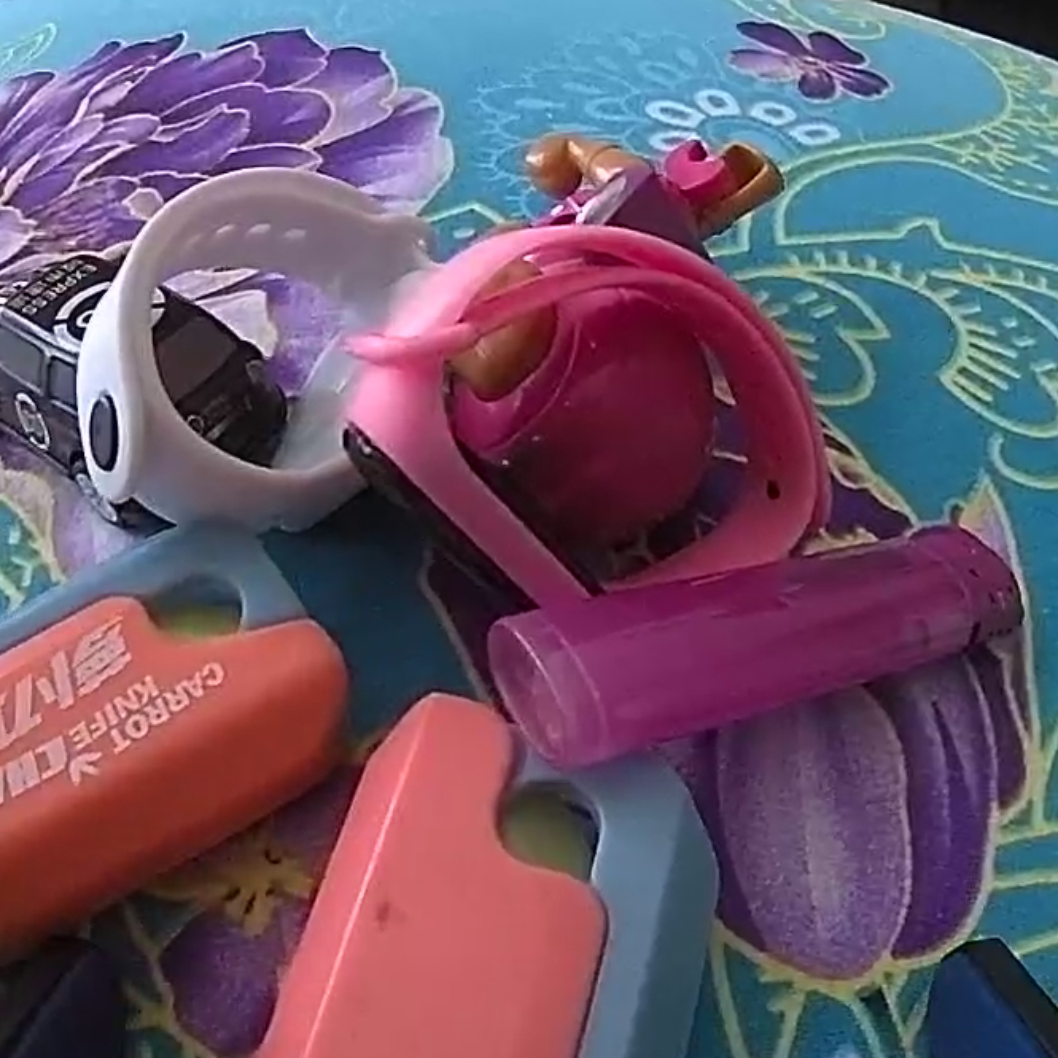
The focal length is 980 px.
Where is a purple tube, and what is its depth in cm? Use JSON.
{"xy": [613, 673], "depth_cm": 10.5}
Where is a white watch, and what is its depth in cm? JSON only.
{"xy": [312, 228], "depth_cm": 13.0}
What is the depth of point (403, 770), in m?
0.105
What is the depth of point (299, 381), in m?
0.158
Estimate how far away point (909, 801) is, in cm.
12.3
